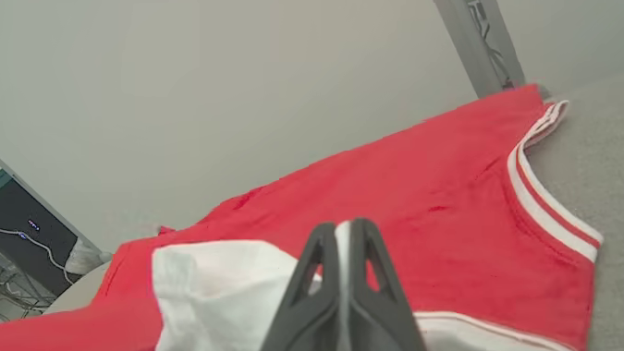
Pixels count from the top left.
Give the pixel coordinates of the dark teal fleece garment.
not in the image
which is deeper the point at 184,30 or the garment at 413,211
the point at 184,30
